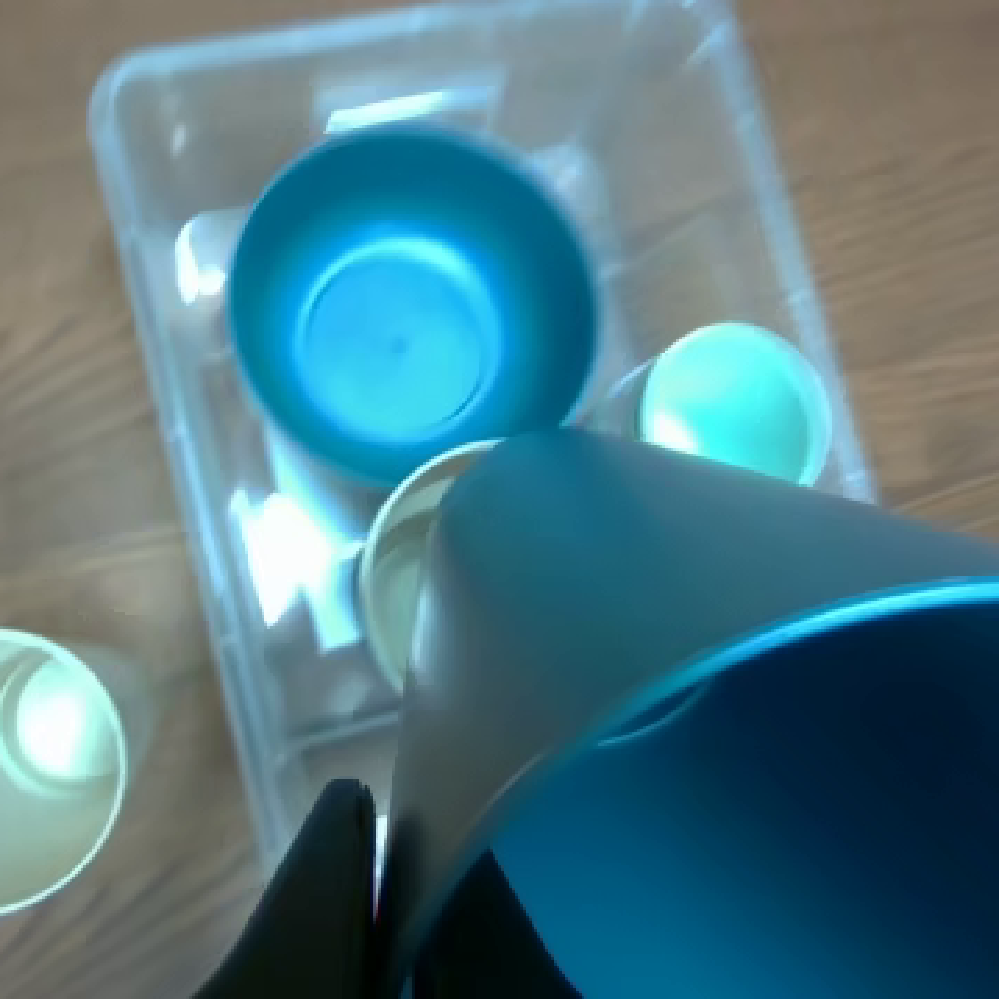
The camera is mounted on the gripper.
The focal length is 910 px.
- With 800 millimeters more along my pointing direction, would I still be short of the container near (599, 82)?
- no
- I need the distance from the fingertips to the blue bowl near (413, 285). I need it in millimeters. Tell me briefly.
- Around 397 millimeters, I'd say.
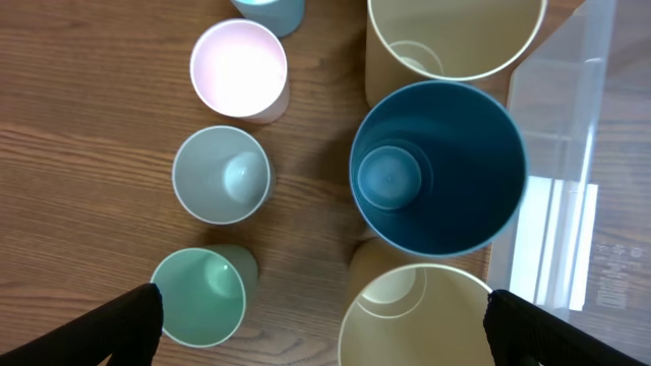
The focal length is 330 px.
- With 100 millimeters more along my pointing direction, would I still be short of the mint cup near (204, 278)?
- yes
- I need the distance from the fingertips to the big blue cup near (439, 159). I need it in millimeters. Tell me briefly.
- Around 212 millimeters, I'd say.
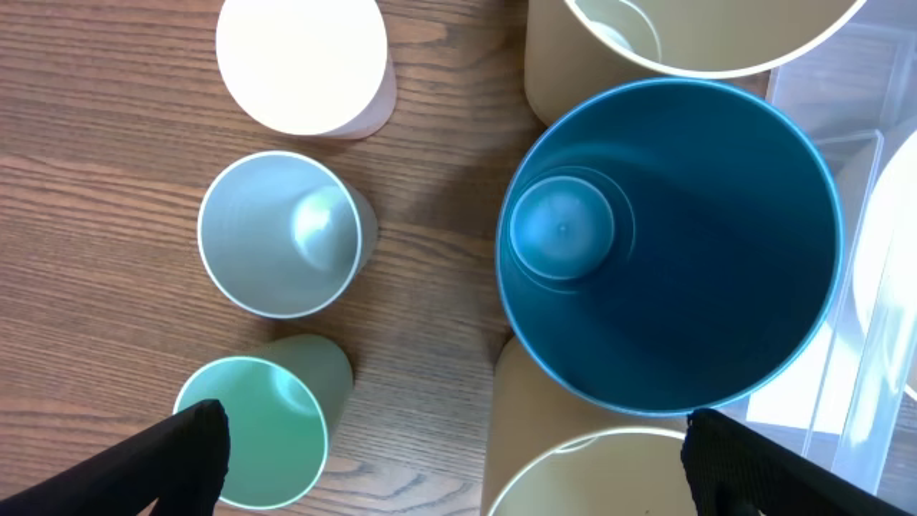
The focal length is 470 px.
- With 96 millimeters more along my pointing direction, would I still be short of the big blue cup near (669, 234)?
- yes
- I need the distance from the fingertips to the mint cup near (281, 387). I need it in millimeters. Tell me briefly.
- Around 244 millimeters, I'd say.
